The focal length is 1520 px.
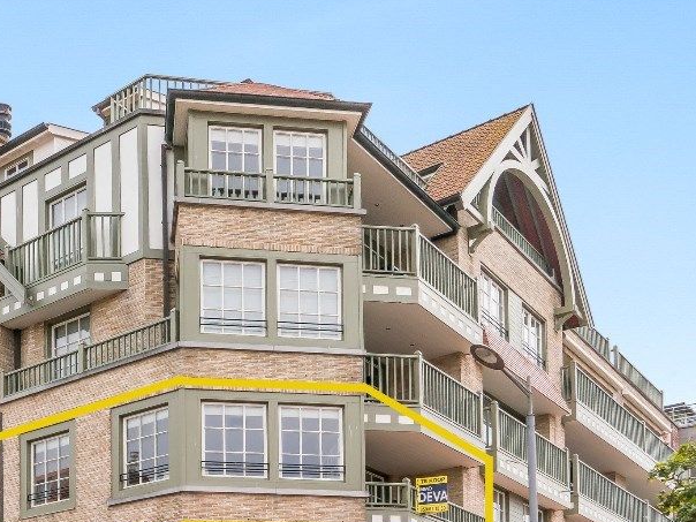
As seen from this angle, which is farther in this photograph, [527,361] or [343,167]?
[527,361]

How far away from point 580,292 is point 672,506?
28.0m

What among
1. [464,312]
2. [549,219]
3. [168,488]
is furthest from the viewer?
[549,219]

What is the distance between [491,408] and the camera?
35945mm

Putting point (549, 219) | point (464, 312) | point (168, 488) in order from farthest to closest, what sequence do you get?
point (549, 219)
point (464, 312)
point (168, 488)

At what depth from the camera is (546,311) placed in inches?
1679

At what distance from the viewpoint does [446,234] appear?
118 feet

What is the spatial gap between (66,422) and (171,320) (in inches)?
156

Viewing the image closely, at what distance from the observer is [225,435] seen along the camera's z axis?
1133 inches

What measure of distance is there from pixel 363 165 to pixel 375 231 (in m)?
1.57

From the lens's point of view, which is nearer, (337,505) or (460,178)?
(337,505)

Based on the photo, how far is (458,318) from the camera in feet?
109

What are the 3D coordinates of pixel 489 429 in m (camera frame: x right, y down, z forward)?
(3.25, 3.90, 35.31)

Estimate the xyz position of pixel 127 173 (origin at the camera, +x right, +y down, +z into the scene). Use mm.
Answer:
(-4667, -1852, 32101)

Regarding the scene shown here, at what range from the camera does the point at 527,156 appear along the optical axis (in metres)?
41.7

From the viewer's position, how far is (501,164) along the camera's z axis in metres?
38.7

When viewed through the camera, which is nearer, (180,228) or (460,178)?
(180,228)

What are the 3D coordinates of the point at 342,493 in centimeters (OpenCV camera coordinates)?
(-10, 446, 2901)

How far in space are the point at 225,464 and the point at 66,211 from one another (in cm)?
824

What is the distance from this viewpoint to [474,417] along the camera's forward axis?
34.0 meters

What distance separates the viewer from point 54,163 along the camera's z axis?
34.2 m

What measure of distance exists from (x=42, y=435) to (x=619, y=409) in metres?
22.7

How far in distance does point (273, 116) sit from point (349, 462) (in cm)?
717
